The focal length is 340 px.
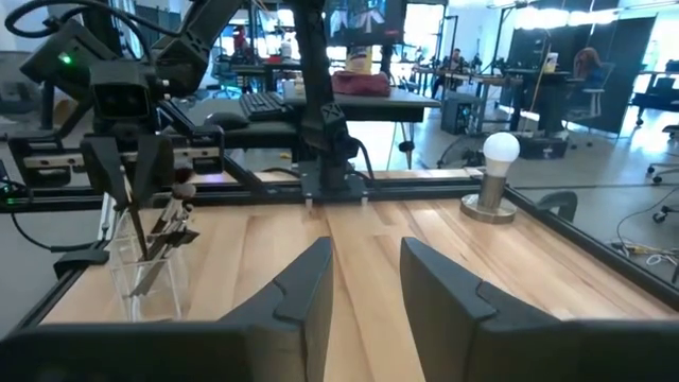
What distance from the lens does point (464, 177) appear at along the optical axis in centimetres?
76.9

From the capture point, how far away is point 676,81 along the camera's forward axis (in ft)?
13.32

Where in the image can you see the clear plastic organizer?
(143, 260)

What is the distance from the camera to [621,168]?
145.10 inches

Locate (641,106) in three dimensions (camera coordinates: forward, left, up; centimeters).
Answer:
(426.5, -381.0, 108.7)

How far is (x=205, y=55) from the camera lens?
16.95 inches

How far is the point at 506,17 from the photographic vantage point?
4.50m

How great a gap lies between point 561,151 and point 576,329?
15.449 ft

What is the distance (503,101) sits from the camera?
4.60 meters

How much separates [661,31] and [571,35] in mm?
1045

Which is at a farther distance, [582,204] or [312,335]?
[582,204]

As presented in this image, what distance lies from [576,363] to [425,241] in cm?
52.2

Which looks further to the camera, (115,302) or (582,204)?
(582,204)

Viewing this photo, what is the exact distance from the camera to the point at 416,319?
90 mm

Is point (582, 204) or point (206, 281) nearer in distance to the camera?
point (206, 281)

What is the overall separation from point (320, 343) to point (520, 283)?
17.88 inches

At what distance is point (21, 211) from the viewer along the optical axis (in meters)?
0.59

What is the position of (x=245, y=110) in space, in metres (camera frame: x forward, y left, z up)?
(1.041, 0.275, 0.250)
